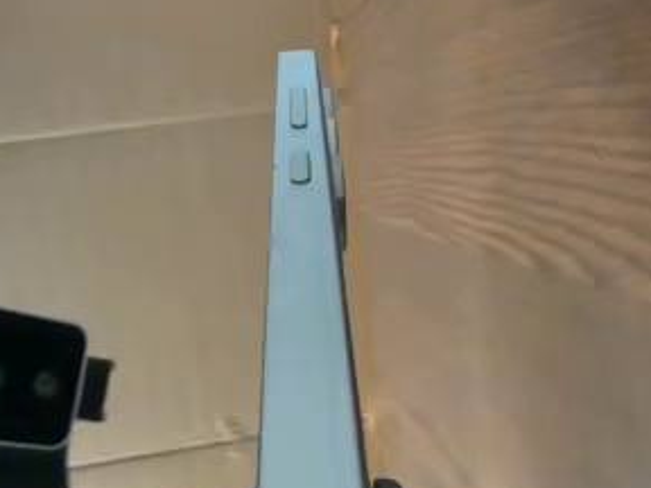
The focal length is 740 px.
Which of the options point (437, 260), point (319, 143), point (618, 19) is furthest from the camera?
point (437, 260)

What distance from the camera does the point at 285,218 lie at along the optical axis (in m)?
0.112

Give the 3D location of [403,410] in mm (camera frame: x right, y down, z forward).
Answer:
(80, 172, 754)

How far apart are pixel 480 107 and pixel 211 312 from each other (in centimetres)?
46.3

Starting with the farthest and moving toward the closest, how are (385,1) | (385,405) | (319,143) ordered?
(385,405) > (385,1) > (319,143)

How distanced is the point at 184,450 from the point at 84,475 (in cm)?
11.8

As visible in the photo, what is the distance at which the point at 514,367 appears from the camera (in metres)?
0.468

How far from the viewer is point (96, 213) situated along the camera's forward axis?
79.1 cm

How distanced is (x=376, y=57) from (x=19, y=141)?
38.1 centimetres

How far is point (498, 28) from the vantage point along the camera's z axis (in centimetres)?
43.1

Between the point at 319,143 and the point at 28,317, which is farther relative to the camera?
the point at 28,317

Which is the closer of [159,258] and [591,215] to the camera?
[591,215]

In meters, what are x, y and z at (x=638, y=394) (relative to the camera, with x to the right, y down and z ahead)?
(0.141, 0.068, 0.334)

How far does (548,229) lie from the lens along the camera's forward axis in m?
0.401

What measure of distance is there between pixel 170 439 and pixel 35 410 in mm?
655

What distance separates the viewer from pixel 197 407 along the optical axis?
0.853m

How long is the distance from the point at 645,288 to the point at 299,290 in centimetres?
26.4

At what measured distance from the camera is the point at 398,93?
0.636 meters

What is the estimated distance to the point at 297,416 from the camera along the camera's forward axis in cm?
8.0

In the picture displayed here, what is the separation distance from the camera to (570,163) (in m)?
0.371

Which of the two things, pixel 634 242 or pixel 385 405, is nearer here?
pixel 634 242

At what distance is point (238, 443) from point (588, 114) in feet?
2.104

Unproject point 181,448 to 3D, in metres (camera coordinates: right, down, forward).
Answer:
(-0.171, 0.243, 0.853)
